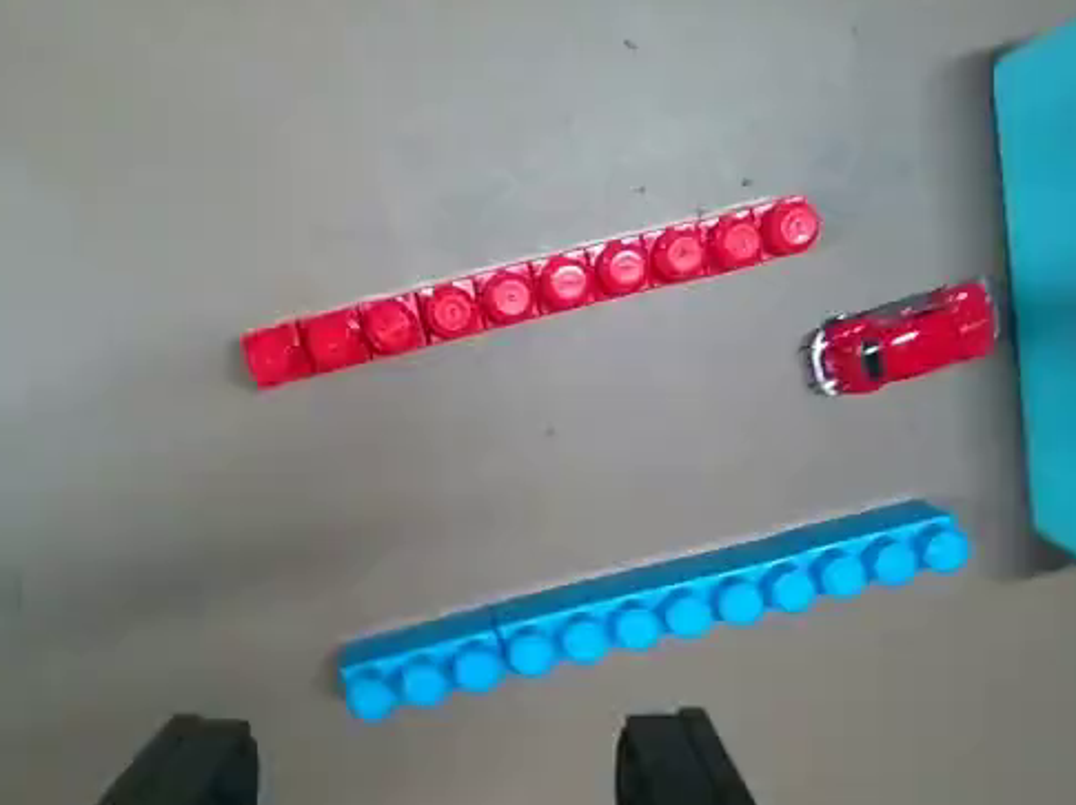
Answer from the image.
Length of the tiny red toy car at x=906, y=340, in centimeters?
10.7 centimeters or so.
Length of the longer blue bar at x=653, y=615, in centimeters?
38.3 centimeters or so.
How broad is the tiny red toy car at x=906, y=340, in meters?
Best guess: 0.048 meters.
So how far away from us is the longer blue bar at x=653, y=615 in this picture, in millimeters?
Maybe 501 millimeters.
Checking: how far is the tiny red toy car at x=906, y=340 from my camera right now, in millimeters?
About 492 millimeters.
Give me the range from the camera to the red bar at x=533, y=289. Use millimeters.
The red bar at x=533, y=289 sits about 454 millimeters away.
